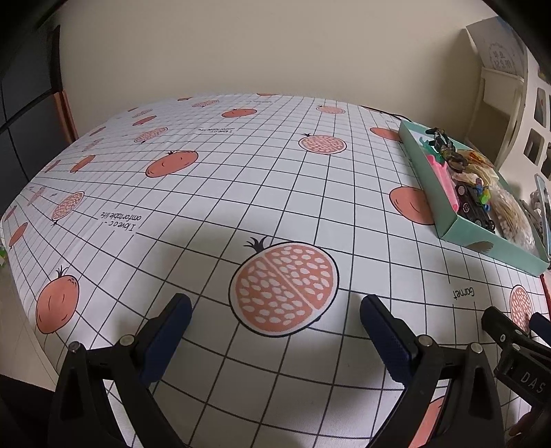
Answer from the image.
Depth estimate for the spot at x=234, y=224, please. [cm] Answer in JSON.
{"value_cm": 16.2}
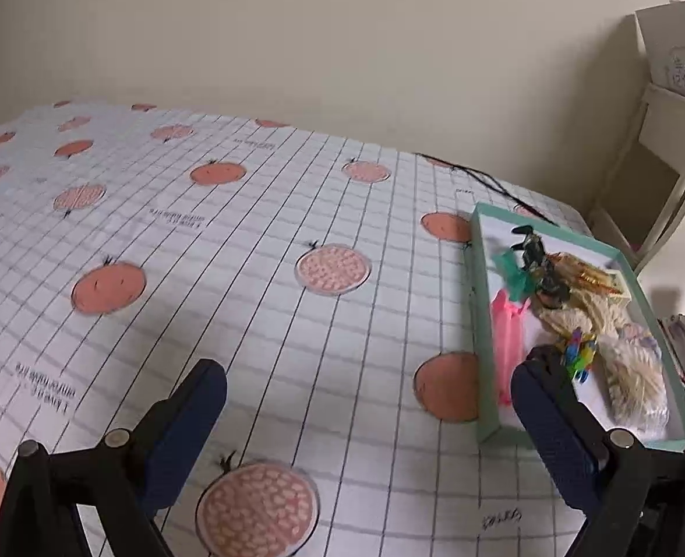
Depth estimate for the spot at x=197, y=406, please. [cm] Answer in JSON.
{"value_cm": 9.1}
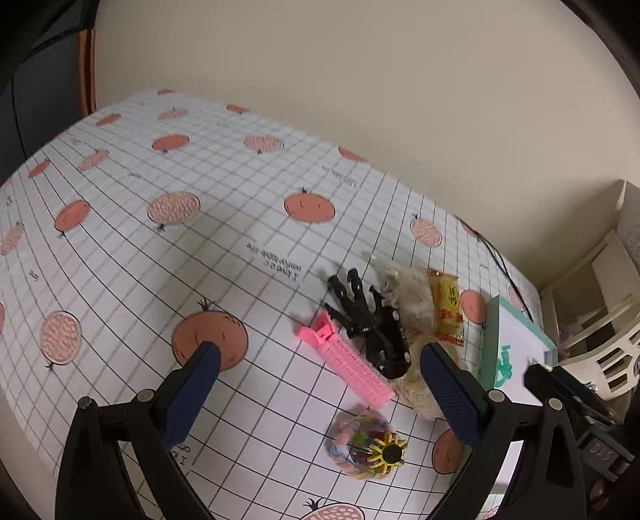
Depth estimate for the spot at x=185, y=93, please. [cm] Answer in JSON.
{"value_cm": 46.4}
